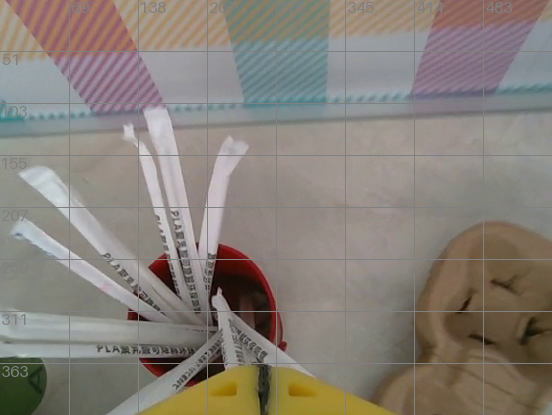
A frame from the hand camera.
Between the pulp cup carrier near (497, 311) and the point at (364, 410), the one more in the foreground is the point at (364, 410).
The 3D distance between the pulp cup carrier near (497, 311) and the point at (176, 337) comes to 23.4cm.
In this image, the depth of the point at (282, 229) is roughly 42.3cm.
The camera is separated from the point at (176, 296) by 31.0cm.
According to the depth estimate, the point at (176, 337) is 29.5cm from the camera.
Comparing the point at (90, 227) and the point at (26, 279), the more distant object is the point at (26, 279).
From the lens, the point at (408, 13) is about 38.2cm away.
